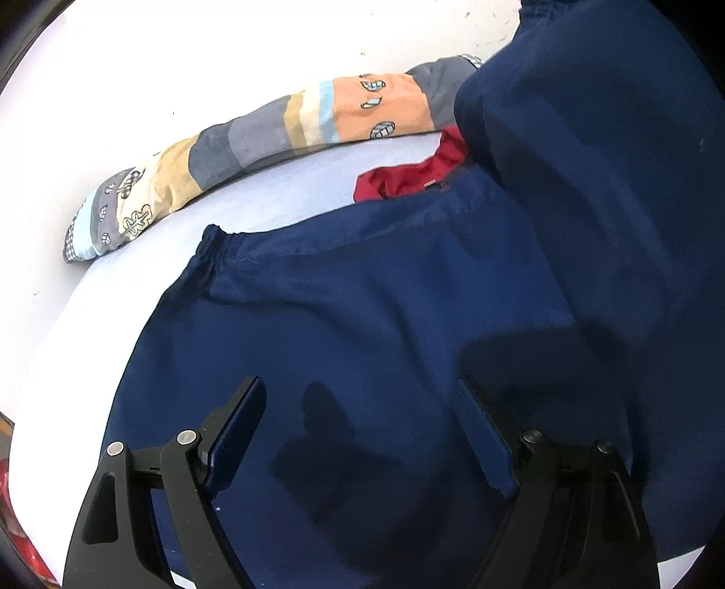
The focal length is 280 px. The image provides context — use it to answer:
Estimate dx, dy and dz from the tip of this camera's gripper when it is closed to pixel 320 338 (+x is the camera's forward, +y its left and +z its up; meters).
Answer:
(0.031, 0.024, 0.014)

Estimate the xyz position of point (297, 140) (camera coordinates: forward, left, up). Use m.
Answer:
(0.439, 0.115, 0.298)

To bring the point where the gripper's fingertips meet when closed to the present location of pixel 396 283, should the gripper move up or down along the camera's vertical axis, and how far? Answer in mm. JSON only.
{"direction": "up", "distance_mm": 47}

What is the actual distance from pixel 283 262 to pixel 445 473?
0.19 metres

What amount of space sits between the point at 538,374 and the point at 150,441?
0.22 m

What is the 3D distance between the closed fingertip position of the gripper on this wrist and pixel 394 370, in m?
0.02

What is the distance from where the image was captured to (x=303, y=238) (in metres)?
0.23

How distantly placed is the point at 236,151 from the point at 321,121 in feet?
0.56

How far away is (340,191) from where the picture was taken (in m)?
0.33

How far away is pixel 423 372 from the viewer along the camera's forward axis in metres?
0.13

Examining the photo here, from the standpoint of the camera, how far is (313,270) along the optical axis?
20.0 centimetres

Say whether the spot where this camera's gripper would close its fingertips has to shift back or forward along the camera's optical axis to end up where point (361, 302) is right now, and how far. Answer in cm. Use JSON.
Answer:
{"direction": "forward", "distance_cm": 4.0}

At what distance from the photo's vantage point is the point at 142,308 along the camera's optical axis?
0.27 meters

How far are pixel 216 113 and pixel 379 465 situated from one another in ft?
3.72

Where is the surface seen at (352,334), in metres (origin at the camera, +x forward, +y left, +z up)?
(0.158, 0.005, -0.018)

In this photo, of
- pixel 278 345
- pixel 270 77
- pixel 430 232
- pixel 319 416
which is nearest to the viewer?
pixel 319 416

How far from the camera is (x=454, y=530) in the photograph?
79 millimetres

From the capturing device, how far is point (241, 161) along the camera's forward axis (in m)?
0.45

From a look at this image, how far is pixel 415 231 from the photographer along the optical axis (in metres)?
0.20

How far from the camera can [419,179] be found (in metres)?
0.27

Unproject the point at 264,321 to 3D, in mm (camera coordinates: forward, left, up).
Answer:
(178, 64, -12)

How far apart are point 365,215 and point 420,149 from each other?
0.24 metres

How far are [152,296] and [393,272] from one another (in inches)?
12.06

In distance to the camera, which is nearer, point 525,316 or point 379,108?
point 525,316

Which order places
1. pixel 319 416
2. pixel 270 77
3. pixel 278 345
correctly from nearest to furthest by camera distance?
1. pixel 319 416
2. pixel 278 345
3. pixel 270 77

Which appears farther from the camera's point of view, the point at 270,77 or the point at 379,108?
the point at 270,77

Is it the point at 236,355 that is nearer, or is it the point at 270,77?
the point at 236,355
